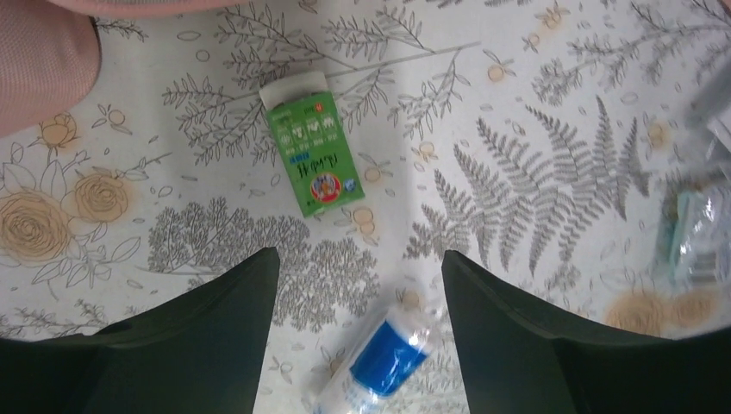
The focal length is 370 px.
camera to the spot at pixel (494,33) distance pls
roughly 20.0 cm

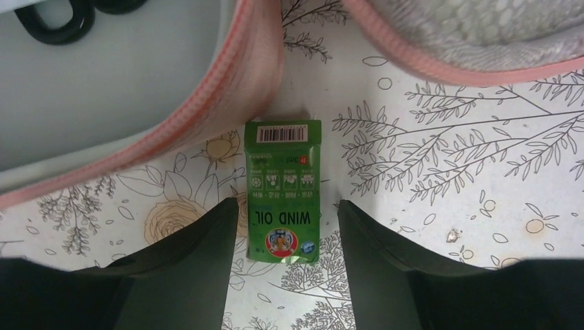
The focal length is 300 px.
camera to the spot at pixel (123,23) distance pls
roughly 12.9 cm

